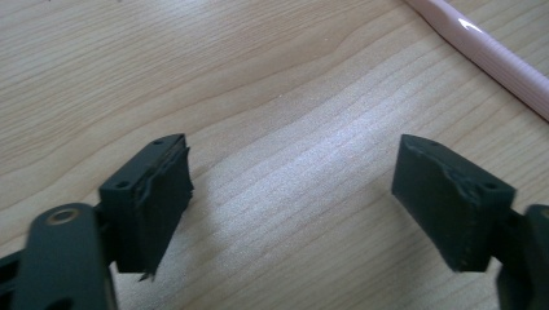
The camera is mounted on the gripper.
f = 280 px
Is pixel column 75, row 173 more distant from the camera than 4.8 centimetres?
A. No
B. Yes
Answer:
B
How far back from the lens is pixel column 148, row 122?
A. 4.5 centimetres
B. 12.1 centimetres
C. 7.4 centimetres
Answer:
B
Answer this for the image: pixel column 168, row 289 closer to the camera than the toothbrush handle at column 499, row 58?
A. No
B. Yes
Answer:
B
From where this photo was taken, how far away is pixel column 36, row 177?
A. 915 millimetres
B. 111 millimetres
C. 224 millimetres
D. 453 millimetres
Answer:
B
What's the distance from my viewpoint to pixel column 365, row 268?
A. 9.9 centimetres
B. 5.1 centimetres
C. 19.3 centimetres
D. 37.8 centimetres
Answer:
A
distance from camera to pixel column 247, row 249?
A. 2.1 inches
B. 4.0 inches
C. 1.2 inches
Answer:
B
